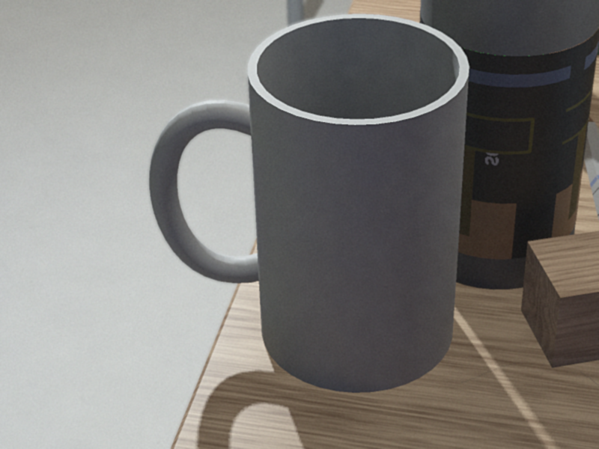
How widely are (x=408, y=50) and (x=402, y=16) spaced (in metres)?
0.241

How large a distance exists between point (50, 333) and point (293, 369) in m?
1.207

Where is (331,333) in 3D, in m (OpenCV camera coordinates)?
(0.011, 0.037, 0.447)

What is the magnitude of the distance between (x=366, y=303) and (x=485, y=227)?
74 mm

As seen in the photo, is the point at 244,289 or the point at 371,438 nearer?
the point at 371,438

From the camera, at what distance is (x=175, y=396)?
153.6 centimetres

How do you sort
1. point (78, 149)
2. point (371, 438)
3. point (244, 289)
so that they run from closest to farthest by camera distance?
point (371, 438), point (244, 289), point (78, 149)

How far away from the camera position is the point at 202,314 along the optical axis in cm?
165.3

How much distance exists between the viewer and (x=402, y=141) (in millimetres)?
402

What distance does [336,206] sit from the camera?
0.415 meters

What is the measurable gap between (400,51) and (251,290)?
0.377 feet

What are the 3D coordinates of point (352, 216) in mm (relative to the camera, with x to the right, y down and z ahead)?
(17, -2, 416)

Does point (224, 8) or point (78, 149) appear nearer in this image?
point (78, 149)

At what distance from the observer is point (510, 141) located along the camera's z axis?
0.465m

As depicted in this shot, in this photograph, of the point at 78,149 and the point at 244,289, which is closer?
the point at 244,289

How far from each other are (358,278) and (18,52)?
1.871 meters

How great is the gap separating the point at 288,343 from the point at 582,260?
10.8 cm

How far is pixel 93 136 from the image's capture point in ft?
6.537

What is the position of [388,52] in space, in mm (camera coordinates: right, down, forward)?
(31, -60, 455)

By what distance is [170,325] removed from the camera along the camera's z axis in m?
1.637

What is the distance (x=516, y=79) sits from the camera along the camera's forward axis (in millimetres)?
450

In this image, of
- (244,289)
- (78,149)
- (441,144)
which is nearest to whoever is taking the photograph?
(441,144)

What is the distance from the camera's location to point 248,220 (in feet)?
5.942
